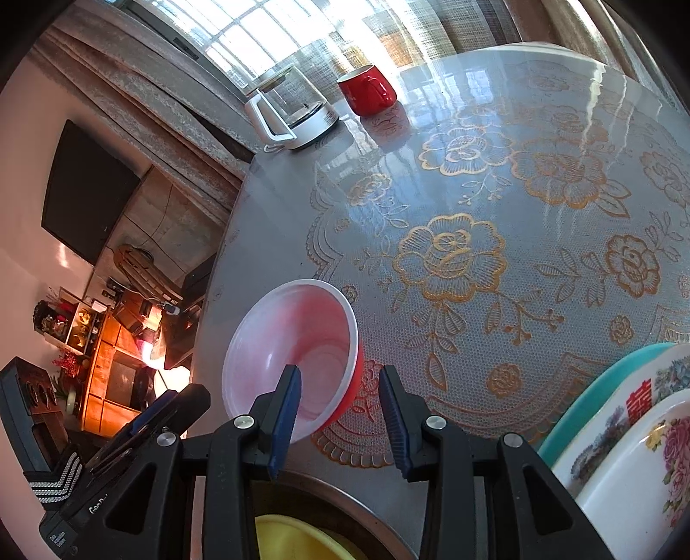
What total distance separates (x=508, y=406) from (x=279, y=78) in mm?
562

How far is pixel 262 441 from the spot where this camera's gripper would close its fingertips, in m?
0.06

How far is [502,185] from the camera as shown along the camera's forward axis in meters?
0.19

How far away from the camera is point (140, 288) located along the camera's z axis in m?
1.50

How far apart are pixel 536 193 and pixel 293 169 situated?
1.304 ft

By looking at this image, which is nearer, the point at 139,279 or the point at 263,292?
the point at 263,292

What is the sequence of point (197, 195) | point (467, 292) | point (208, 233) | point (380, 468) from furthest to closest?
1. point (208, 233)
2. point (197, 195)
3. point (467, 292)
4. point (380, 468)

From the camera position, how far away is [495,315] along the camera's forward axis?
15.3 centimetres

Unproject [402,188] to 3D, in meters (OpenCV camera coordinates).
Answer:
(0.068, -0.119, 0.258)

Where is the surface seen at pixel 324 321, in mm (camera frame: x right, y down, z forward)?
(-10, 15, 197)

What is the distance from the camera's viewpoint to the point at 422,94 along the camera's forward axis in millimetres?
350

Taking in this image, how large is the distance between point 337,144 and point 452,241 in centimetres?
30.7

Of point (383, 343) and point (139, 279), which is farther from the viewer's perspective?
point (139, 279)

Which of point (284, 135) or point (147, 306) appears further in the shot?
point (147, 306)

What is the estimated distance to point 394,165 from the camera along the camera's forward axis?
0.933ft

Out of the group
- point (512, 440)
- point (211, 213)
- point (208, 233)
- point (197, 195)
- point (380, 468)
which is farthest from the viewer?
point (208, 233)

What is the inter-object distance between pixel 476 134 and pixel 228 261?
1.305 ft

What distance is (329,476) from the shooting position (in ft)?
0.53

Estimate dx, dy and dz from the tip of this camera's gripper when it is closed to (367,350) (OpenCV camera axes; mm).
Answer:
(21, 0, 66)

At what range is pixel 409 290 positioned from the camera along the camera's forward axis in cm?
19.9

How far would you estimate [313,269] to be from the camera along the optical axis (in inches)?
10.65

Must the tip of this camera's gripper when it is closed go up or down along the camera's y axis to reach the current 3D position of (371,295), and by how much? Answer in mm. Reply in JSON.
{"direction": "up", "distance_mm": 41}

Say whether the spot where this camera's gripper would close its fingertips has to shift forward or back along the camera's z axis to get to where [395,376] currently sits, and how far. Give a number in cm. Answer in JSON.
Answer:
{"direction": "back", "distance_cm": 2.5}

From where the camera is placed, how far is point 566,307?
125mm

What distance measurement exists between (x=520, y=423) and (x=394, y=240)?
18.0 cm

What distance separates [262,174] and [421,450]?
0.58 metres

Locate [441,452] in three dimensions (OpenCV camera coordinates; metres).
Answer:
(0.030, 0.043, 0.063)
